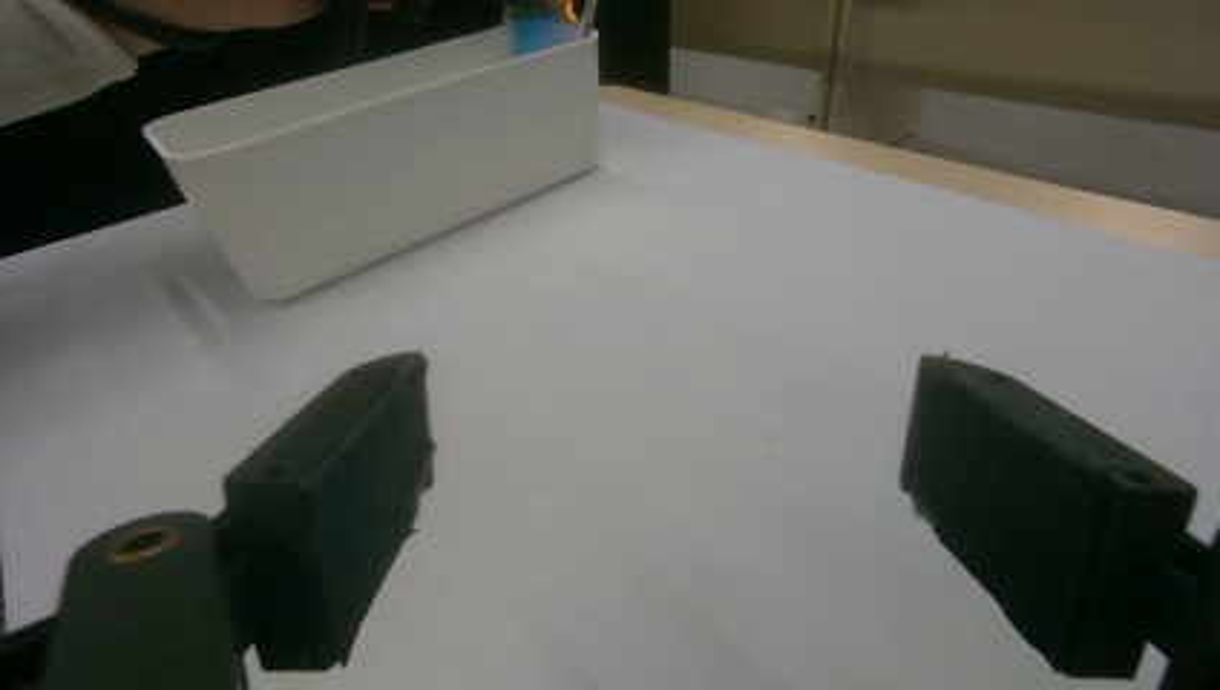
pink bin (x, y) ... not in frame
bin (x, y) ... 389,159
